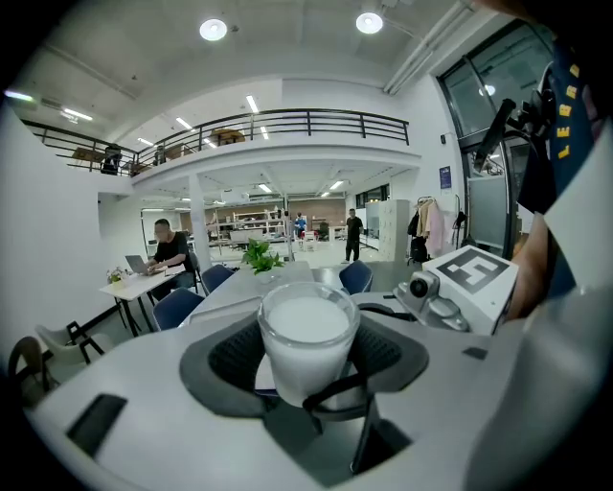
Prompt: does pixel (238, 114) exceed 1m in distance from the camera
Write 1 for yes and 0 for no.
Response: 1

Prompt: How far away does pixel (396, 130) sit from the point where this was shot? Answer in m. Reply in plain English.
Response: I'd say 2.79m.

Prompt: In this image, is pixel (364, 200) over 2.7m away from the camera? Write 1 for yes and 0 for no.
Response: 1

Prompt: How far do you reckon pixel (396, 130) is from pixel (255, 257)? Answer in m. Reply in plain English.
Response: Roughly 4.37m.

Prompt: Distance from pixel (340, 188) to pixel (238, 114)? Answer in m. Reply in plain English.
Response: Approximately 4.20m.

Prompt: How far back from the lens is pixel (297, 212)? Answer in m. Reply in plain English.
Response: Close to 5.95m.

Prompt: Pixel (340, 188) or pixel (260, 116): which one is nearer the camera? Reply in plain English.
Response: The closer one is pixel (260, 116).

